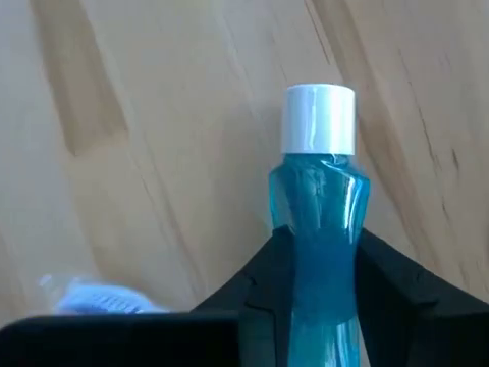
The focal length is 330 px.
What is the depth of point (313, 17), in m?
0.085
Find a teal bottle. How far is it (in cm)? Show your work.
Location: (320, 188)
Edges: (274, 225), (362, 225)
Size in pixels = 362 - 274 = 88 px
True size: about 2.3 cm
Depth = focal length * true size / size in pixels = 330 * 2.3 / 88 = 8.6 cm
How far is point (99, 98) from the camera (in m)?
0.097
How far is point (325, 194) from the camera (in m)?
0.082
